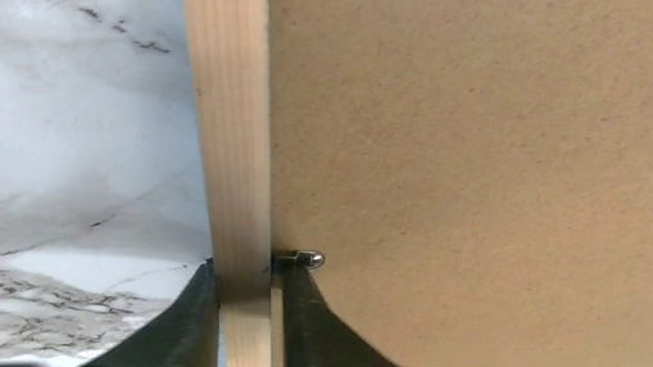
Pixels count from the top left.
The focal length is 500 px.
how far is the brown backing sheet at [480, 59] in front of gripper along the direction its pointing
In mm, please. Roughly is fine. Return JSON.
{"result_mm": 20}

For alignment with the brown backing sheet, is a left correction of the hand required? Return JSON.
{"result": false}

